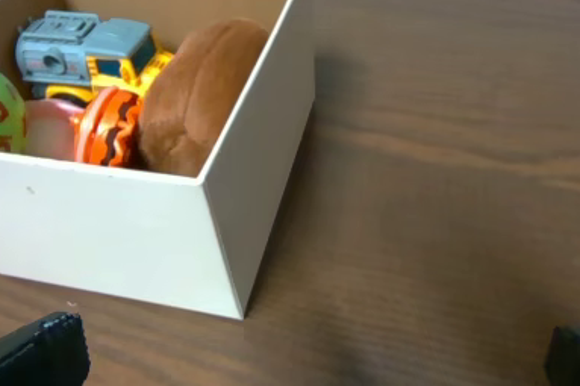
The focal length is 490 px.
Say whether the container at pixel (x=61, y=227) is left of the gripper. Yes
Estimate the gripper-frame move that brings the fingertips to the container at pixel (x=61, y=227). Left: 0.110m, down: 0.037m and forward: 0.113m
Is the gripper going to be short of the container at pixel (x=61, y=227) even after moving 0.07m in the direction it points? Yes
